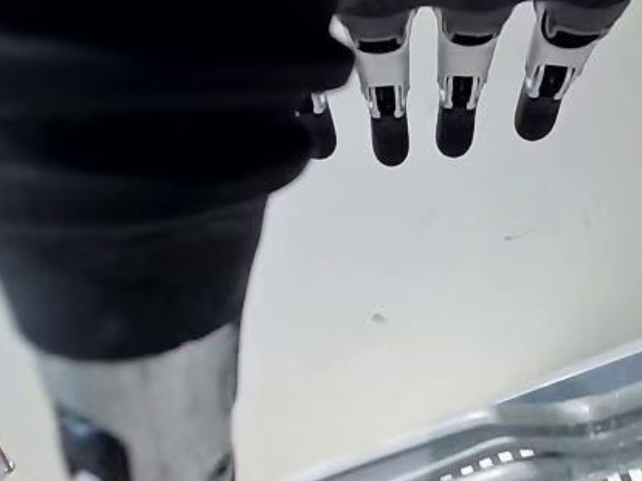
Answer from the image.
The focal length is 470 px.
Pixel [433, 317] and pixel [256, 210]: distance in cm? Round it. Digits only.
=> 51
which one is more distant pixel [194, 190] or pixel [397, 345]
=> pixel [397, 345]
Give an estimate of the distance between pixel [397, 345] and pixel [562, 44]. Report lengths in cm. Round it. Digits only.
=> 48
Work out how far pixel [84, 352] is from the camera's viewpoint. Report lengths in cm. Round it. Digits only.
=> 7
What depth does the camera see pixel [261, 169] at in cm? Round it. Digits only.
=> 7
